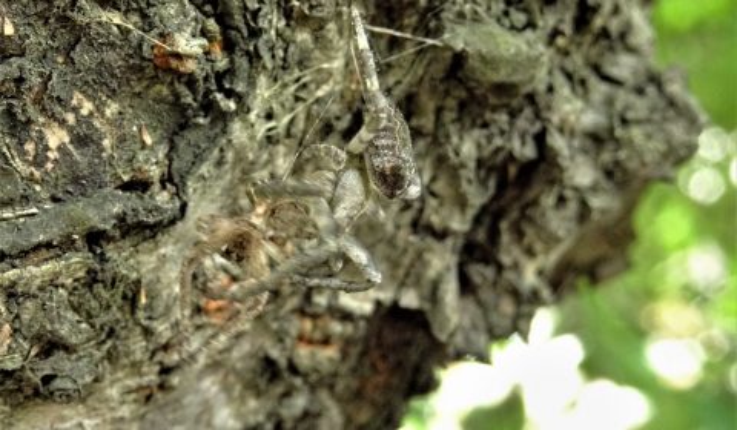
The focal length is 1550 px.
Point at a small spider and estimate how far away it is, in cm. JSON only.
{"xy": [313, 206], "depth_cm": 10.7}
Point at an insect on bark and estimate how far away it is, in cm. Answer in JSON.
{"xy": [381, 128], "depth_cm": 10.7}
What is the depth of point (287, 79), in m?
0.107
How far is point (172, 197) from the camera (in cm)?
10.4
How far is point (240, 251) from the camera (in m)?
0.109
